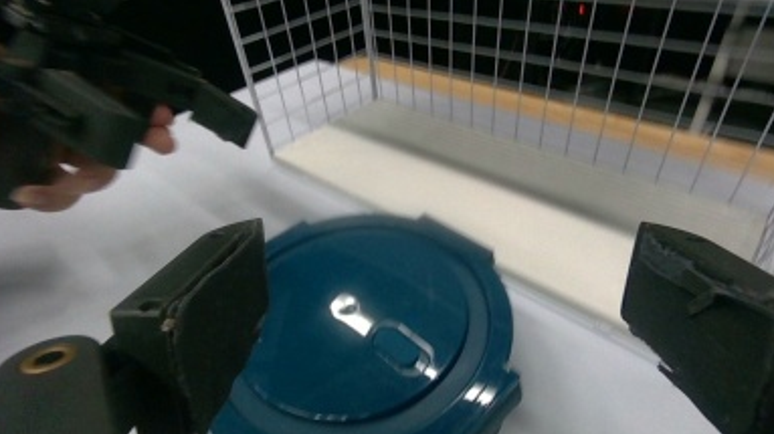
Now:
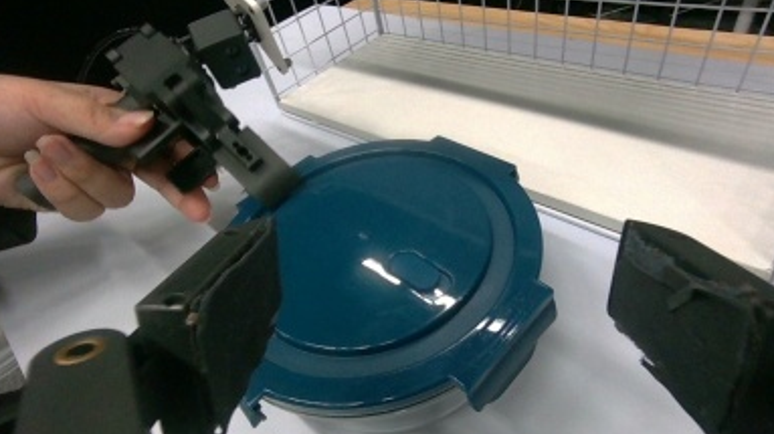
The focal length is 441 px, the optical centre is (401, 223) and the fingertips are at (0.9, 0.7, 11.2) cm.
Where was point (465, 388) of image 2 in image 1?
out of view
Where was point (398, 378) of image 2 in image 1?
out of view
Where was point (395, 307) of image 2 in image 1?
[373, 380]
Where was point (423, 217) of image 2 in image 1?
[403, 288]
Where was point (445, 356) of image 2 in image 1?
[422, 432]
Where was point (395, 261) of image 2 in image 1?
[376, 333]
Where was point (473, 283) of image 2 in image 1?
[449, 362]
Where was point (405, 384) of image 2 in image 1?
out of view
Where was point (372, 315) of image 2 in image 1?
[352, 386]
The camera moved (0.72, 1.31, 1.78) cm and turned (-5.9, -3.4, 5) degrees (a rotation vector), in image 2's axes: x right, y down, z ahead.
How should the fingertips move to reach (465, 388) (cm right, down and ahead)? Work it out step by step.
Same point in image 1: out of view, so can't triangulate
Depth by eye ≈ 14.2 cm
Right of the camera = (x - centre x) · depth / focal length = (465 - 401) · 14.2 / 441 = 2.1 cm
Down from the camera = (y - centre y) · depth / focal length = (388 - 223) · 14.2 / 441 = 5.3 cm
Offset = (right, down, depth) - fingertips = (2.1, 5.3, 14.2) - (0.9, 0.7, 11.2) = (1.2, 4.6, 3.0) cm
Would the fingertips close on that exact spot? no
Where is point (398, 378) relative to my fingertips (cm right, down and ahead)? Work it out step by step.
Same point in image 1: out of view, so can't triangulate
Depth by eye ≈ 14.7 cm
Right of the camera = (x - centre x) · depth / focal length = (398 - 401) · 14.7 / 441 = -0.1 cm
Down from the camera = (y - centre y) · depth / focal length = (378 - 223) · 14.7 / 441 = 5.2 cm
Offset = (right, down, depth) - fingertips = (-0.1, 5.2, 14.7) - (0.9, 0.7, 11.2) = (-1.0, 4.5, 3.5) cm
Would the fingertips close on that exact spot? no
